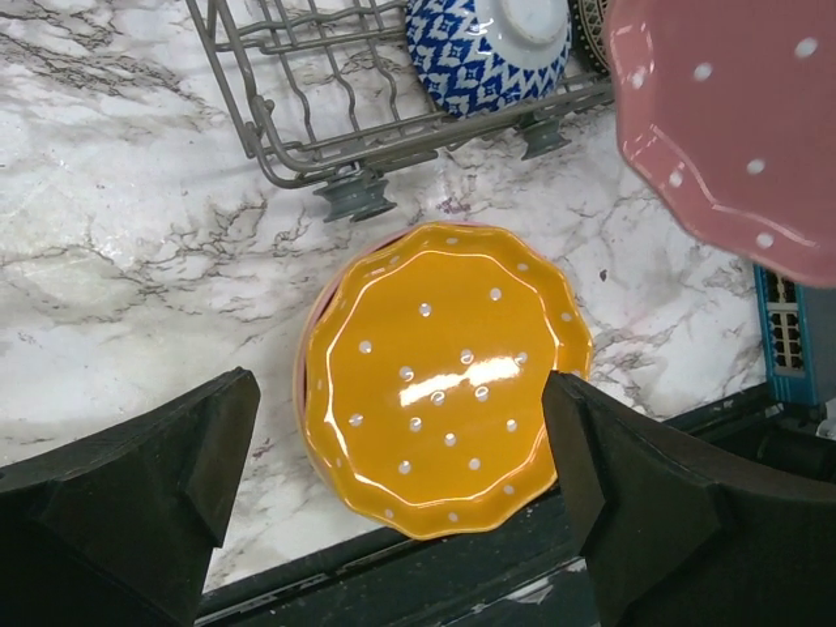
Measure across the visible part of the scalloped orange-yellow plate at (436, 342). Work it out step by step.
True size: about 19.1 cm
Edges: (395, 527), (488, 228)
Apparent size = sqrt((488 - 395)^2 + (527 - 228)^2) = 313 px
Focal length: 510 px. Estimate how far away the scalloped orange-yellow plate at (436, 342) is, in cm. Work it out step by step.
Distance = focal length * true size / apparent size = 510 * 19.1 / 313 = 31.1 cm
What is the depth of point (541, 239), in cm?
39.3
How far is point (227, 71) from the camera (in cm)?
29.6
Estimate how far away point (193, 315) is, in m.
0.29
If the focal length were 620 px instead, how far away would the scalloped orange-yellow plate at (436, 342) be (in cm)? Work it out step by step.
Distance = focal length * true size / apparent size = 620 * 19.1 / 313 = 37.8 cm
